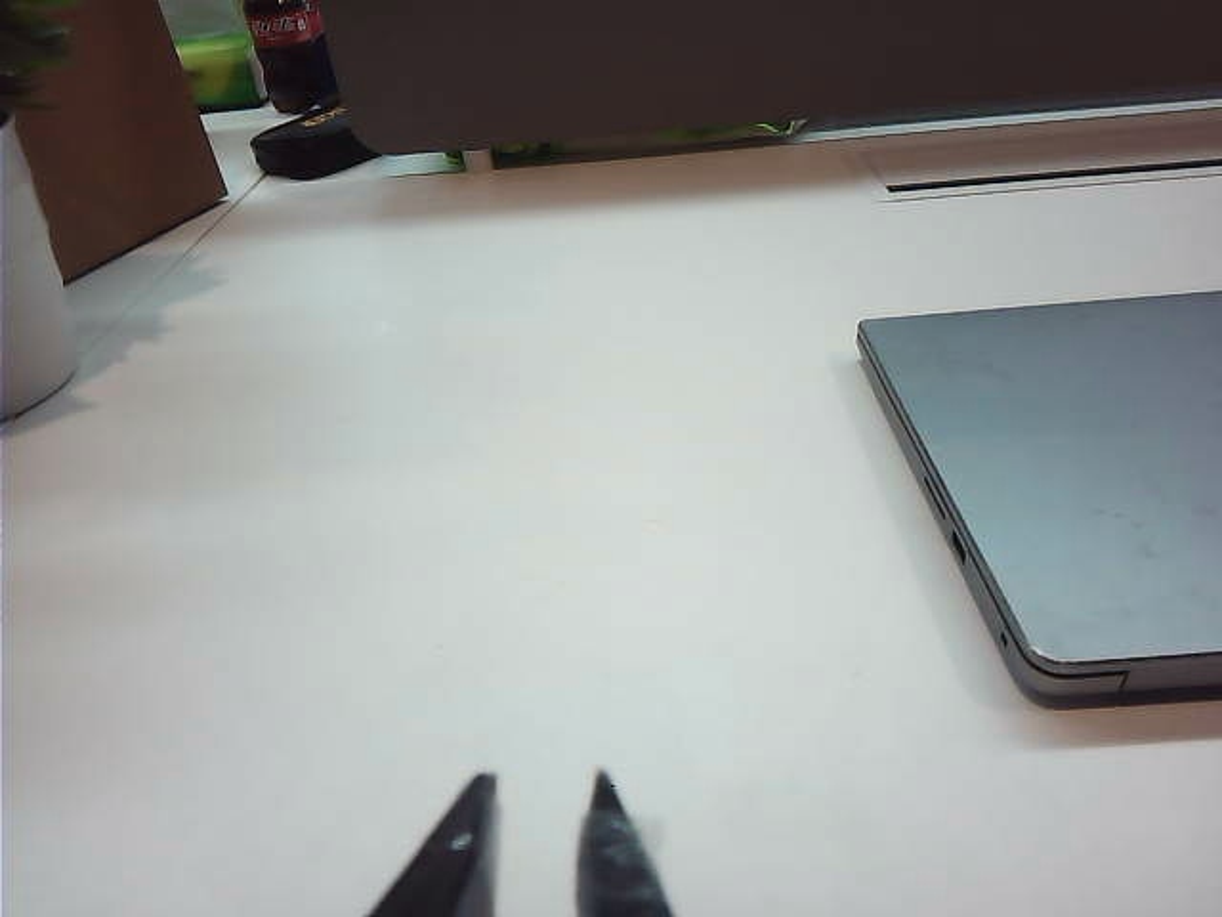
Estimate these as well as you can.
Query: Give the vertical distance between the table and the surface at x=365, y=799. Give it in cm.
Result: 0.0cm
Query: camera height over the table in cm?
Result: 22.8cm
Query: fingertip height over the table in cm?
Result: 14.3cm
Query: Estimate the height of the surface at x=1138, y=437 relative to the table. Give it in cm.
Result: 2.0cm
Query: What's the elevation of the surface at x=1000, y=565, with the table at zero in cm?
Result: 1.9cm
